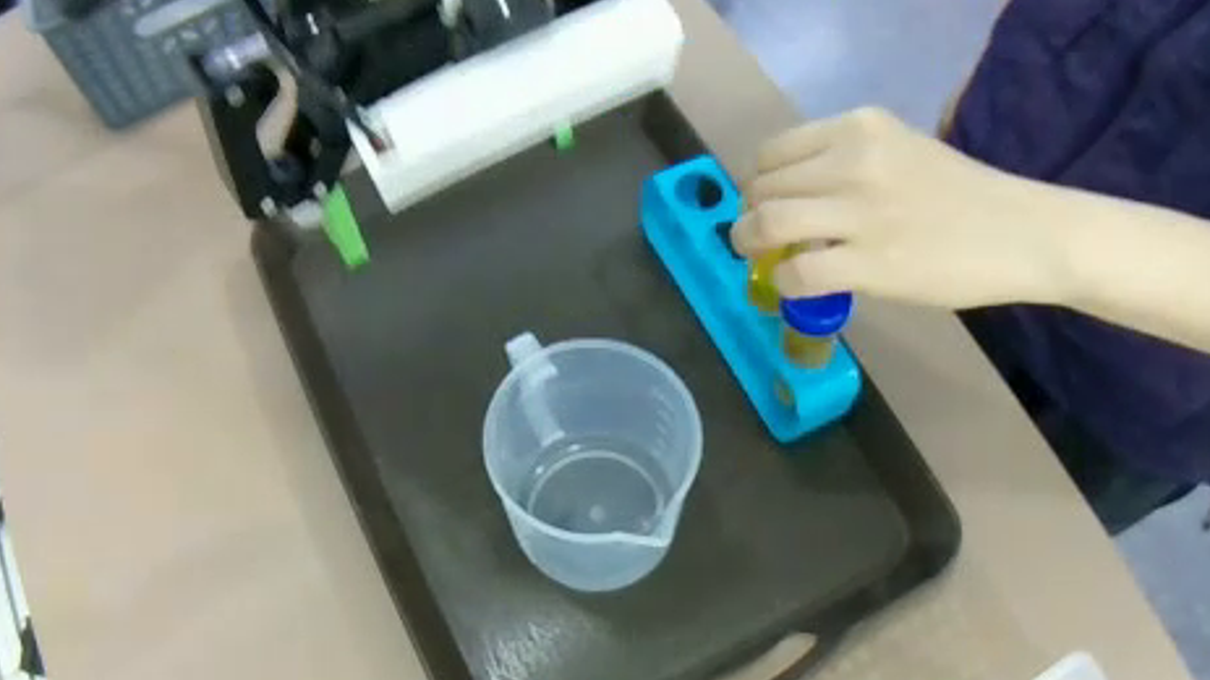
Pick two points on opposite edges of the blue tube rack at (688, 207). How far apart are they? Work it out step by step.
Actual span ≈ 17.4 cm
Edges: (663, 171), (830, 422)
Span in the image = √((830 - 663)² + (422 - 171)²) = 301 px
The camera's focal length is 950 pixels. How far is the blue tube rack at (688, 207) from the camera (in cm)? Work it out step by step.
Depth = focal length × actual span / span in the image = 950 × 17.4 / 301 = 54.9 cm
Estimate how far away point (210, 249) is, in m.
0.585
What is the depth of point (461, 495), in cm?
51.9
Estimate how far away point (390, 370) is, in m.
0.548
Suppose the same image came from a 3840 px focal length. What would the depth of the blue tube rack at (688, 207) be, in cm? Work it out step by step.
Depth = focal length × actual span / span in the image = 3840 × 17.4 / 301 = 222.0 cm
